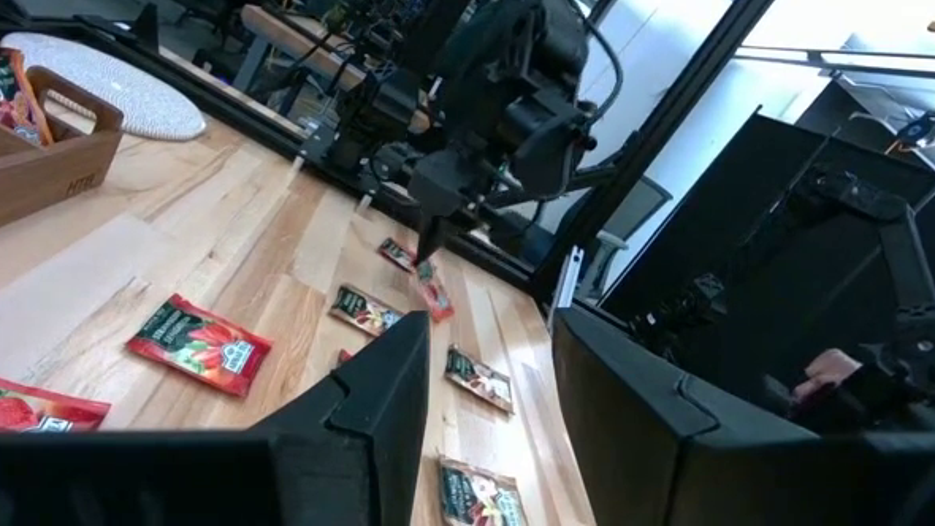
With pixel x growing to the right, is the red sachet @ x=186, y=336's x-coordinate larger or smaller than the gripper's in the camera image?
smaller

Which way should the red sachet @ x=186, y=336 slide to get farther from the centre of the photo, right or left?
left

